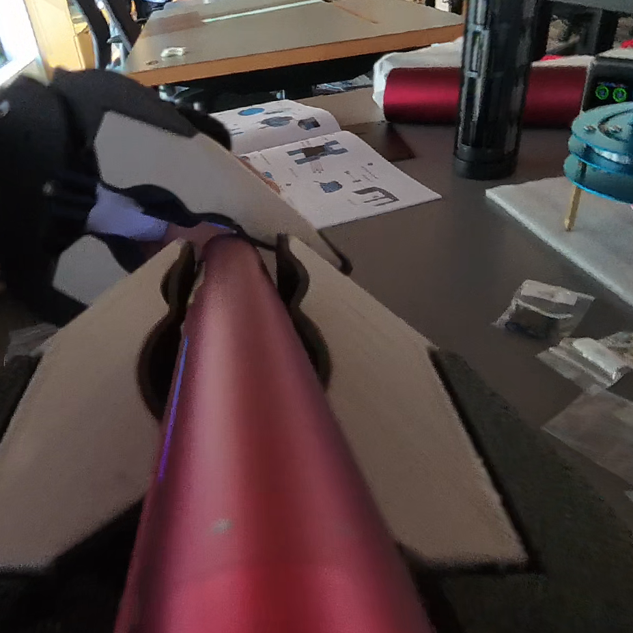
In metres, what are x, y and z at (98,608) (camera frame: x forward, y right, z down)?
(0.056, -0.023, 0.031)

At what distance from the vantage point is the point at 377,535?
64 mm

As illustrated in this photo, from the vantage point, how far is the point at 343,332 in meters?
0.100

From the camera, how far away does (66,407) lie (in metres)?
0.079

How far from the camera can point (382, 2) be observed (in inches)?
61.63

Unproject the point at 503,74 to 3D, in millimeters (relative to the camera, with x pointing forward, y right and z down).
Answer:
(476, 150, -203)

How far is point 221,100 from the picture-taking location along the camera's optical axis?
1443 mm

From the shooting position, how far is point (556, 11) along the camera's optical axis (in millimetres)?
2387

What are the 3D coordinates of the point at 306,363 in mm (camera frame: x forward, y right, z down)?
(85, -2, 7)

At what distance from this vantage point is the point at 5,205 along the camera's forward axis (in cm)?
19.9

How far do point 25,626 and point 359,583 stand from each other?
35mm

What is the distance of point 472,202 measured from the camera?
0.488 m

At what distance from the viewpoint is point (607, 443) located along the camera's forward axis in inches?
10.77
